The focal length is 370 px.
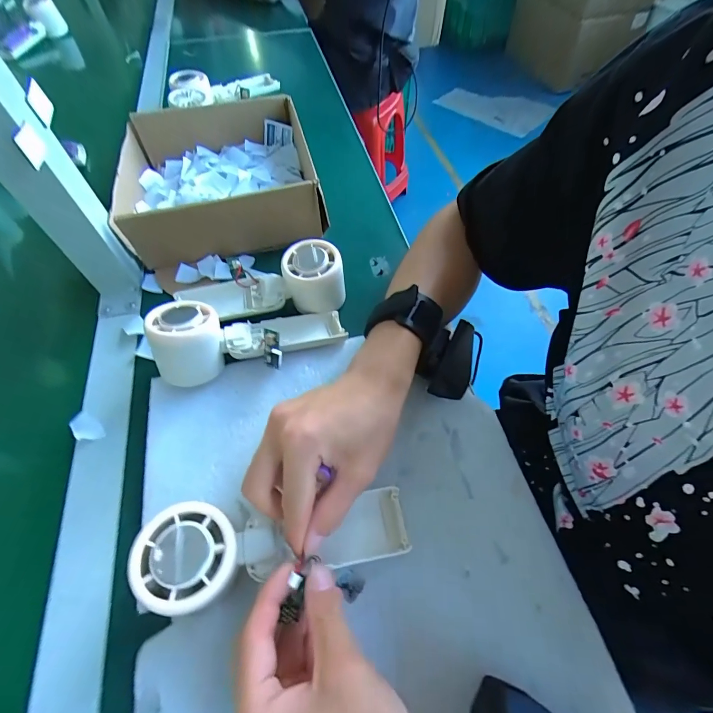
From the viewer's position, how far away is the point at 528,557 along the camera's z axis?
0.254m

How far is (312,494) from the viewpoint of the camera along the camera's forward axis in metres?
0.217

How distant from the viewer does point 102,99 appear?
2.944ft

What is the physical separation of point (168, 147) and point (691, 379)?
0.586m

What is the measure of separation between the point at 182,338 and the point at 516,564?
0.292 meters

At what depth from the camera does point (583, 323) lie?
233 mm

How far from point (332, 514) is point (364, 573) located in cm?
6.6

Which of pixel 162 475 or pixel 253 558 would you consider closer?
pixel 253 558

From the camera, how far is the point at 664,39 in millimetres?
182

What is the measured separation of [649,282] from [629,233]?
3.3 cm

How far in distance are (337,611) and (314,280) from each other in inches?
9.72

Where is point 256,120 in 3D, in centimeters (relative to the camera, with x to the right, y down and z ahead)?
(-13.2, -31.2, 48.9)

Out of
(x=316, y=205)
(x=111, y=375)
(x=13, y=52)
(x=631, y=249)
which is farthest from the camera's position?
(x=13, y=52)

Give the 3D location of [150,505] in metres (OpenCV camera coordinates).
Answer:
(-0.156, 0.113, 0.282)

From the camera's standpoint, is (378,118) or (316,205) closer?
(316,205)

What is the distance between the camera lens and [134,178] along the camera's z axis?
434 millimetres

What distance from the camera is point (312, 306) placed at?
0.361 meters

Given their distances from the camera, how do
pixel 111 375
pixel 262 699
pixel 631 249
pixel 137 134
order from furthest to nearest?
pixel 137 134 > pixel 111 375 > pixel 631 249 > pixel 262 699

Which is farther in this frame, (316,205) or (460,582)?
(316,205)

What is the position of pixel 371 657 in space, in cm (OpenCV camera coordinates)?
(0.9, 18.4, 22.6)

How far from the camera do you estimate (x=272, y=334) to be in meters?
0.305

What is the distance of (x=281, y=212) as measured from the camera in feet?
1.276

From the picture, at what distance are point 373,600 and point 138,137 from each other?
1.823ft
